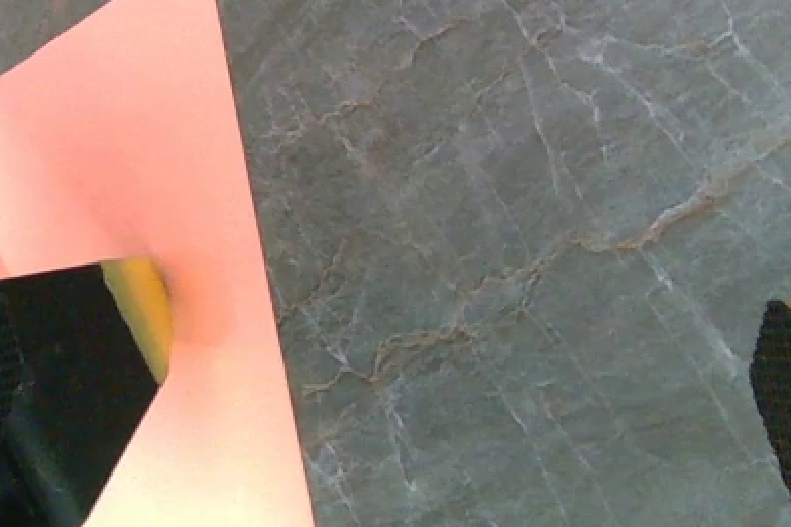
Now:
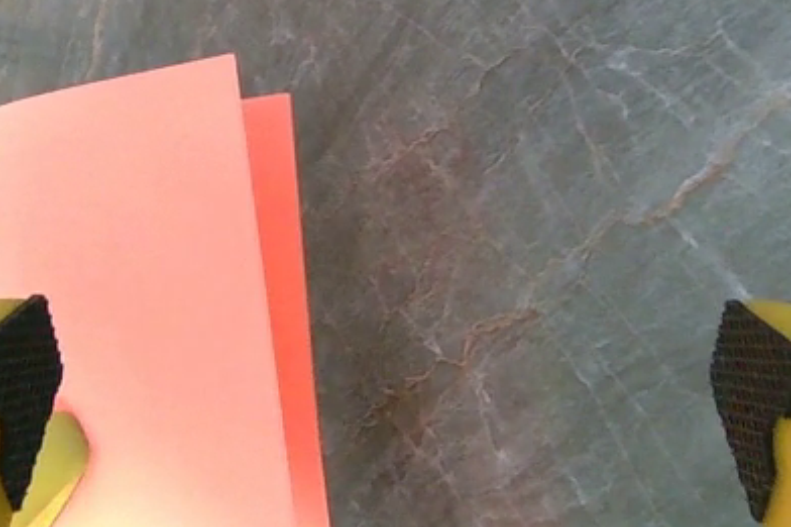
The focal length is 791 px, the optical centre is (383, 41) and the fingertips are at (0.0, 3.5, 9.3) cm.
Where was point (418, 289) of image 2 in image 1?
[323, 287]
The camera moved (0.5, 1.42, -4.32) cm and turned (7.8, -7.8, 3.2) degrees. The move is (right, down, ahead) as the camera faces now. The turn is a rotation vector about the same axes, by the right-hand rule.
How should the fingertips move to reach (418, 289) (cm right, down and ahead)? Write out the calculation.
Same point in image 1: (323, 287)
Lens distortion: small
Without the rotation = (323, 287) rotated by (-7.8, 7.8, -3.2) degrees = (448, 411)
Parallax in y = 411 - 289 = 122 px
Pixels from centre = 411 - 41 = 370 px
Depth = (focal length * move down - pixels from centre * move ahead) / parallax = (791 * 1.42 - 370 * (-4.32)) / 122 = (1123.22 - (-1598.4)) / 122 = 2721.62 / 122 = 22.3 cm
Right of the camera = (x - centre x) * depth / focal length = (418 - 383) * 22.3 / 791 = 1.0 cm
Down from the camera = (y - centre y) * depth / focal length = (289 - 41) * 22.3 / 791 = 7.0 cm
Offset = (right, down, depth) - fingertips = (1.0, 7.0, 22.3) - (0.0, 3.5, 9.3) = (1.0, 3.5, 13.0) cm
Between the fingers? no
